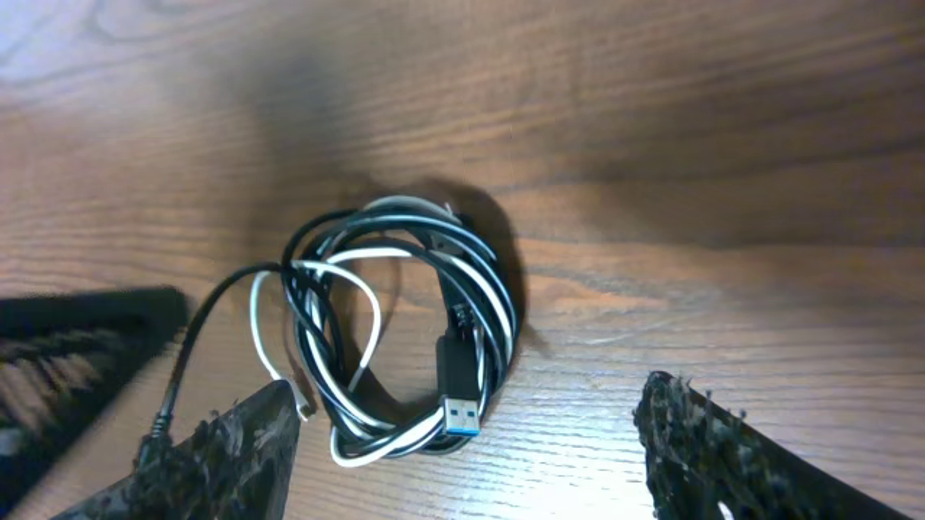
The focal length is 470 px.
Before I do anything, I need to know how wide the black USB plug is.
approx. 1.4 cm
